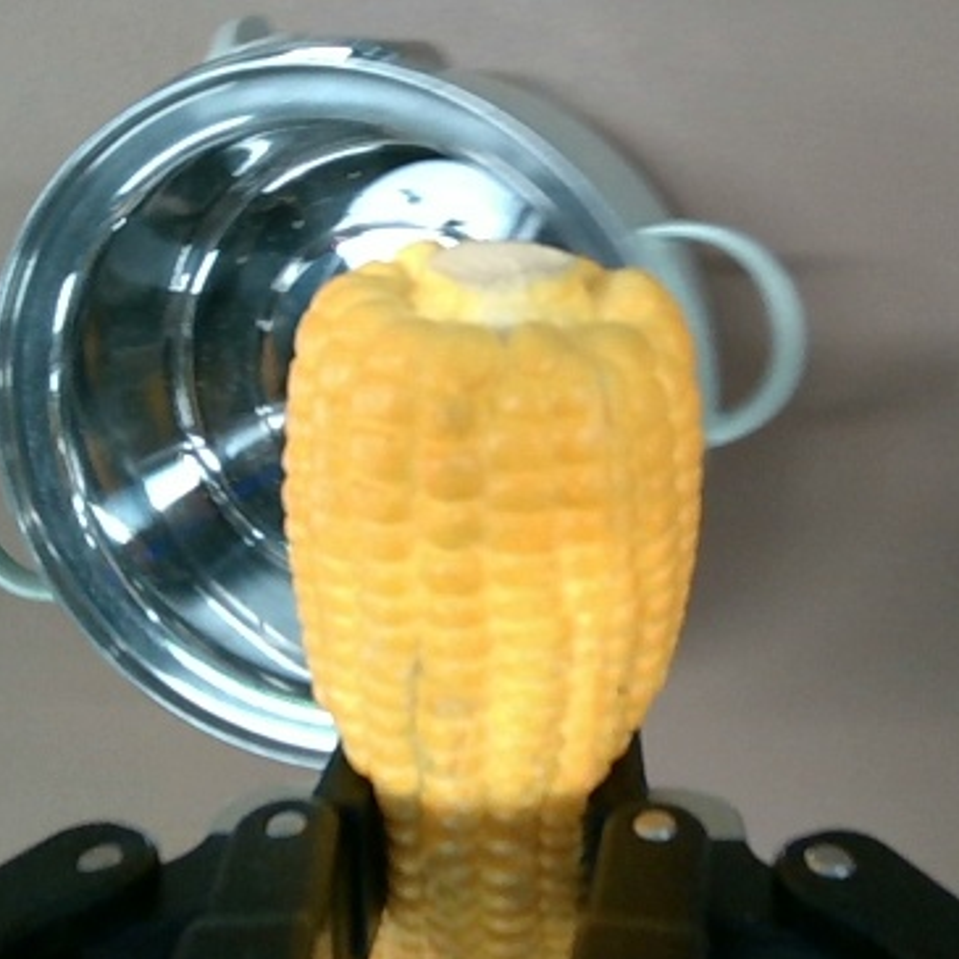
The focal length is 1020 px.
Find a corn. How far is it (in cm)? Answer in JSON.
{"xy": [495, 453], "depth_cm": 10.8}
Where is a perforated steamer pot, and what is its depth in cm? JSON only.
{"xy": [290, 164], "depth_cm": 37.0}
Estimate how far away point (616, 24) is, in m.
0.416
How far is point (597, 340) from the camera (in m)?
0.120
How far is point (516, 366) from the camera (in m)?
0.113
